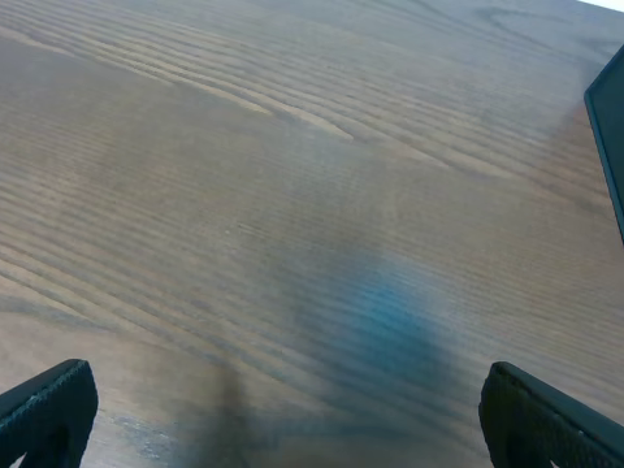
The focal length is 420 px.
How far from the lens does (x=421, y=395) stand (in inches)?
8.03

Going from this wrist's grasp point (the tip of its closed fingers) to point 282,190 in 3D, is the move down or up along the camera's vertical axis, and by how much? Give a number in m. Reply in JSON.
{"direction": "up", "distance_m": 0.061}

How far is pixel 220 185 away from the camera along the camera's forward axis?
0.257 metres

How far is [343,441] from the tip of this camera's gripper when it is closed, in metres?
0.110

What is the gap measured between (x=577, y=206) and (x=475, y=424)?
0.181 metres

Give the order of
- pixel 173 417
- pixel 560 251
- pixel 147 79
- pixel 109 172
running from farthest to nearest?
1. pixel 147 79
2. pixel 560 251
3. pixel 109 172
4. pixel 173 417

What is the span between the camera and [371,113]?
0.321m

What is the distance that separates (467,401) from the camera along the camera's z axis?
20.6 centimetres

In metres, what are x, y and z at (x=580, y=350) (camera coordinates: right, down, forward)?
(0.143, 0.062, 0.234)

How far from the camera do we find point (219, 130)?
285mm

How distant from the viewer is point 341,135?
0.301 m

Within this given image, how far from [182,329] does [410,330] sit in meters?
0.116

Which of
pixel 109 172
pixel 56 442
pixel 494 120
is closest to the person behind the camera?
pixel 56 442

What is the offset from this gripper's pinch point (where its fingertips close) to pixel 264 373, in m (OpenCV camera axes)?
(-0.015, 0.032, 0.102)

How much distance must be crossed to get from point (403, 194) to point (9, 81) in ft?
0.927

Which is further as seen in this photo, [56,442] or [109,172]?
[109,172]

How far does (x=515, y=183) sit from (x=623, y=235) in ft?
0.243

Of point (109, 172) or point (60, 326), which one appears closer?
point (60, 326)

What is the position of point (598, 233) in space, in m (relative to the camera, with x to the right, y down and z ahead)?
(0.188, 0.000, 0.288)

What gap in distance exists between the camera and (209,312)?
0.209 meters

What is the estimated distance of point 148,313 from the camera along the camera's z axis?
0.203 metres

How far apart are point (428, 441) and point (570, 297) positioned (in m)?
0.128

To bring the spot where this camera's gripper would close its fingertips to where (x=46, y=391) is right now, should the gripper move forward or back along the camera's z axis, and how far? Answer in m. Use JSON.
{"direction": "back", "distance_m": 0.021}

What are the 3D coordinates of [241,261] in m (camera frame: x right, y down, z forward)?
(-0.039, 0.015, 0.229)

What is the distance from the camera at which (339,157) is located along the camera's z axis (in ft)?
0.945

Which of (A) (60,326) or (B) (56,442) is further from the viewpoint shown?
(A) (60,326)

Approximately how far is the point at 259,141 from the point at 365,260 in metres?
0.111
